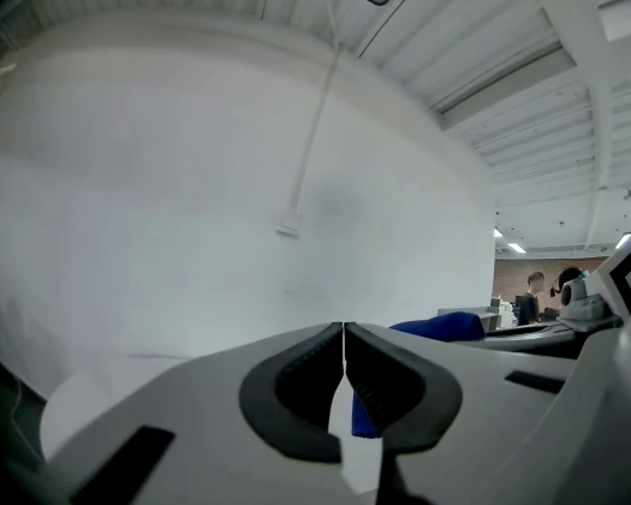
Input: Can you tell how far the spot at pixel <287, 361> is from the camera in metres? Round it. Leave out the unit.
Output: 0.07
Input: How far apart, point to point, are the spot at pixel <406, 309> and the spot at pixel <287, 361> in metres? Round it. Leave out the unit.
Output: 0.99
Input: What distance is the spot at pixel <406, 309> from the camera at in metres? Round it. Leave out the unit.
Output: 0.88
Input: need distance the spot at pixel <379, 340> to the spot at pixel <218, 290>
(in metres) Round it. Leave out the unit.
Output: 0.69
